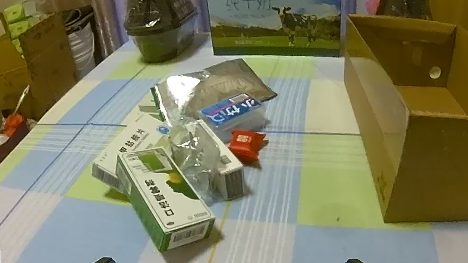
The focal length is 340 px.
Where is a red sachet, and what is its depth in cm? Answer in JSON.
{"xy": [247, 143], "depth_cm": 42.4}
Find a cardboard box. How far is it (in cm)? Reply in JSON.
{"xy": [264, 6], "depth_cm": 61.8}
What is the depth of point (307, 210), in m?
0.354
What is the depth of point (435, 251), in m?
0.288
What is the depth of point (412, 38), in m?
0.483
